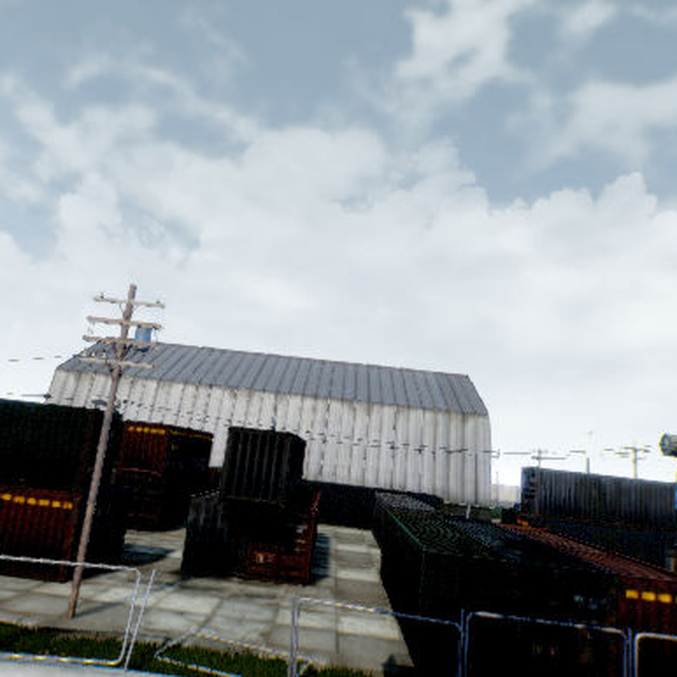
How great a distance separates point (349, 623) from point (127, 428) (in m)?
18.9

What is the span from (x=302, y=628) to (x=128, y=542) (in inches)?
543

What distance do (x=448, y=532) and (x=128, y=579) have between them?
480 inches

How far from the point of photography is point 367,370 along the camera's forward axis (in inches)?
2793

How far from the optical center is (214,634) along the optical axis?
15928 mm

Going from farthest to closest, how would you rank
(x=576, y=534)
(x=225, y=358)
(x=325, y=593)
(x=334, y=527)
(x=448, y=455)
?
(x=225, y=358) → (x=448, y=455) → (x=334, y=527) → (x=576, y=534) → (x=325, y=593)

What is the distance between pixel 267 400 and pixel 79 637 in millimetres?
45822

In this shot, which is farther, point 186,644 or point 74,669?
point 186,644

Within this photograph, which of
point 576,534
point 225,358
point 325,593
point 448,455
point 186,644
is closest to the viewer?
point 186,644

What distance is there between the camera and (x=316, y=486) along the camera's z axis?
4441 centimetres

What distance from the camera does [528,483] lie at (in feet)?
118

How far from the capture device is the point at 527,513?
118ft

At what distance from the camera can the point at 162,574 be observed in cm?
2202

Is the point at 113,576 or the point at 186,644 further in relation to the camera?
the point at 113,576

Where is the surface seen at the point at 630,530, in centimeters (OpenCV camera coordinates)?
(1738, 1169, 3424)

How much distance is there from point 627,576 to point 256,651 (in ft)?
33.6

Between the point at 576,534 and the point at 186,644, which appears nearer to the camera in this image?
the point at 186,644

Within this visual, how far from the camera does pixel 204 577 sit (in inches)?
878

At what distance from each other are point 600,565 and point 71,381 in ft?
187

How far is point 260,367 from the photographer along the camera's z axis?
224ft

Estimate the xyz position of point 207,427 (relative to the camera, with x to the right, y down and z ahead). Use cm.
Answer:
(-1399, 977, 5916)

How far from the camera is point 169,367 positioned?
213ft

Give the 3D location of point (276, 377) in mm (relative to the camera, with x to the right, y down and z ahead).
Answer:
(-7398, 5004, 65196)
